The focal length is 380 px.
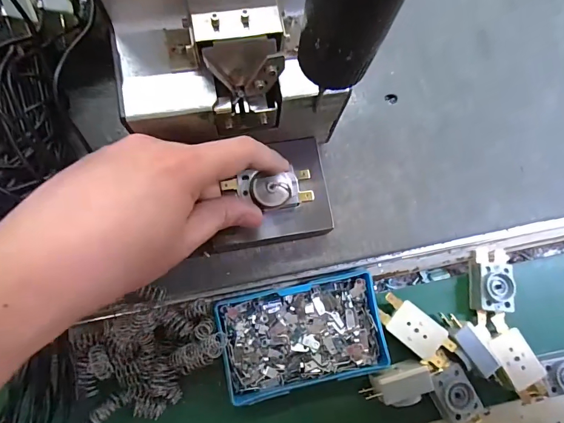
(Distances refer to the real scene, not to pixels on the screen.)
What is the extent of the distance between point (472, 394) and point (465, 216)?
129 mm

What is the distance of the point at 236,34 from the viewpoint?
0.19 metres

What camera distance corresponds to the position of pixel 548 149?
0.30 metres

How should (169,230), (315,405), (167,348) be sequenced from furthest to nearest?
(315,405) → (167,348) → (169,230)

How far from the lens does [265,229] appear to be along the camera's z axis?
25.0cm

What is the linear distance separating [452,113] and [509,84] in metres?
0.06

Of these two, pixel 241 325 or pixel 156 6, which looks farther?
pixel 241 325

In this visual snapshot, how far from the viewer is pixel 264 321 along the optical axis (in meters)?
0.28

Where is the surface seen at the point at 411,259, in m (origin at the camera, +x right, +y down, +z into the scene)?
(0.106, 0.039, 0.310)

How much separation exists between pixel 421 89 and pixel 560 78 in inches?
4.75

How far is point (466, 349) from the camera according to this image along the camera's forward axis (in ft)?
0.90

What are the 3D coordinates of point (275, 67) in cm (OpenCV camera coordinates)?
(-0.3, -7.6, 19.9)

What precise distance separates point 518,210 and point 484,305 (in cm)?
7.7

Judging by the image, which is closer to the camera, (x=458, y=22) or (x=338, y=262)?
(x=338, y=262)

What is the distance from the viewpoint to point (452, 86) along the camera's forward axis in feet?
1.03

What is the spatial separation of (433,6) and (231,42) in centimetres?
22.7

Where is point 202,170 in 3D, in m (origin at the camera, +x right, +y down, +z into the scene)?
(-0.039, -0.020, 0.184)

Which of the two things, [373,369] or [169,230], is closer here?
[169,230]

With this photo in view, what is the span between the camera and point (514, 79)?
320 millimetres

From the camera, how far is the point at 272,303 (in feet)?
0.93

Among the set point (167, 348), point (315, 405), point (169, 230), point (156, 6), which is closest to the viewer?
point (169, 230)

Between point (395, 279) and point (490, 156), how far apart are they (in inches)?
4.97

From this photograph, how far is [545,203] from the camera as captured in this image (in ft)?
0.95
